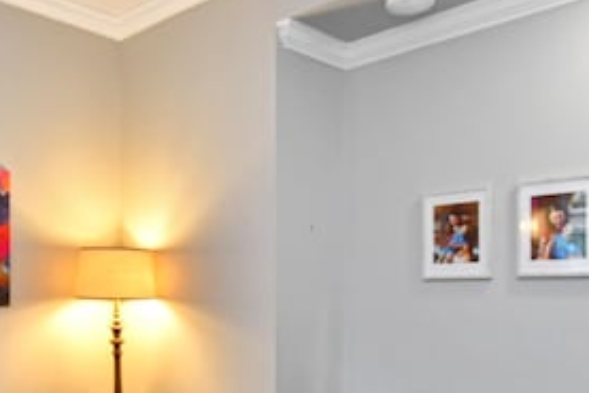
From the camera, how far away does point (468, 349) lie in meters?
2.95

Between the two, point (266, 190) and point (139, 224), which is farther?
point (139, 224)

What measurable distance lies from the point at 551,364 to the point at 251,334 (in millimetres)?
1230

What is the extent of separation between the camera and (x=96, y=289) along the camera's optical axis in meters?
3.28

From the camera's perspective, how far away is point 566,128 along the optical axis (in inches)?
110

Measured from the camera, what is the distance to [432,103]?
3.19m

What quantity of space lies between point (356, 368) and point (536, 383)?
0.86 m

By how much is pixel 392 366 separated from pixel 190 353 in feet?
3.22

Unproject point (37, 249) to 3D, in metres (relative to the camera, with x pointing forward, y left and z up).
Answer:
(3.40, 1.30, -0.27)

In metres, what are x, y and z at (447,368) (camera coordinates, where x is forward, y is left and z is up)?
(3.01, -0.64, -0.74)

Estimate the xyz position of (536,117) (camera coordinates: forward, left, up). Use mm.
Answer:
(2872, -938, 301)

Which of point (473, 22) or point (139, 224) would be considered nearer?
point (473, 22)

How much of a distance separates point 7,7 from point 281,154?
1582 millimetres

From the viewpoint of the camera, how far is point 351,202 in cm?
345

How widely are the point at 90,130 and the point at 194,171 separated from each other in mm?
700

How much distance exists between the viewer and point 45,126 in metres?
3.52

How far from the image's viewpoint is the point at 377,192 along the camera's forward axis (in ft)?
11.0

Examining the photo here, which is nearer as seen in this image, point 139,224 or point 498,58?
point 498,58

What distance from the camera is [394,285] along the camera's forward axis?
127 inches

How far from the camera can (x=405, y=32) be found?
3.27 meters

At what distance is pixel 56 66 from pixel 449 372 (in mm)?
2455
